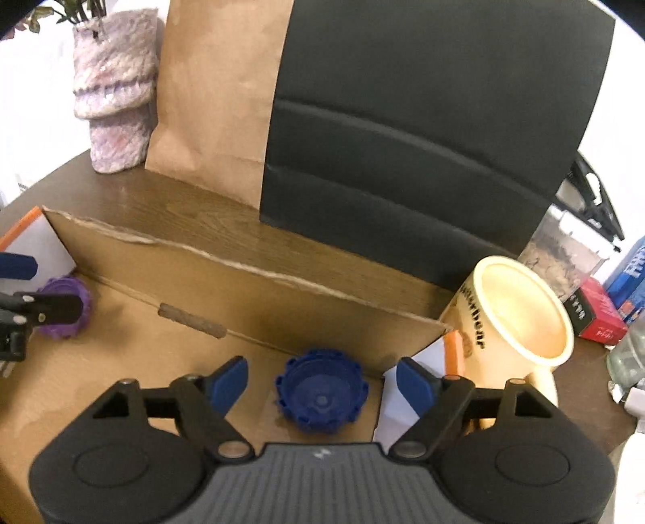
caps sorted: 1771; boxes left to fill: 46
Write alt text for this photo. A black gripper with blue fingertips hovers over an open cardboard box on a wooden table, with a mug and paper bags nearby.
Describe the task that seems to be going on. A gripper seems to be reaching into a cardboard box to handle small ridged plastic pieces.
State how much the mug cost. Can't tell from the photo.
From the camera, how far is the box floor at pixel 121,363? 168 millimetres
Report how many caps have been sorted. 1771 caps have been sorted.
